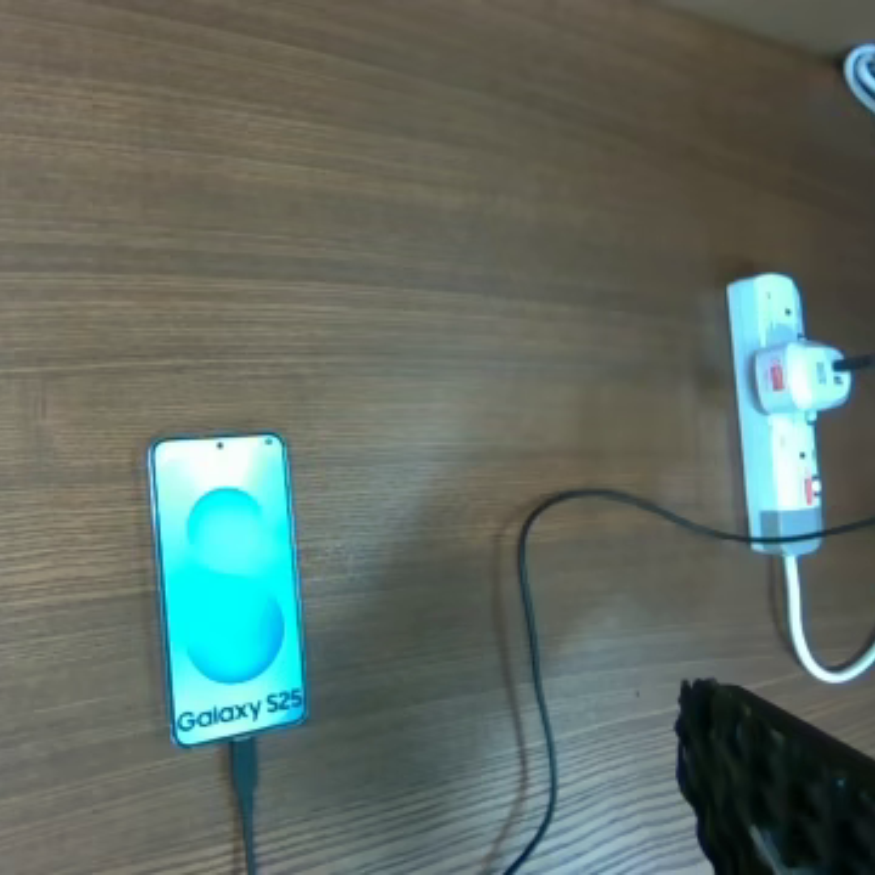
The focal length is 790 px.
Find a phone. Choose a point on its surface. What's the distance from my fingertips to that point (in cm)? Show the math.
Where the fingertips would meet: pixel (319, 719), depth ≈ 9.5 cm
Phone: pixel (224, 550), depth ≈ 38.4 cm
Ahead = object depth - fingertip depth = 38.4 - 9.5 = 28.9 cm
Right of the fingertips ≈ -4.9 cm
Down from the fingertips ≈ 2.0 cm
Total distance = √(ahead² + right² + down²) = √(28.9² + (-4.9)² + 2.0²) = 29.4 cm
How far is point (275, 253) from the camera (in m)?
0.423
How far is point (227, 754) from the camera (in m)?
0.382
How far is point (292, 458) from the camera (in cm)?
41.5
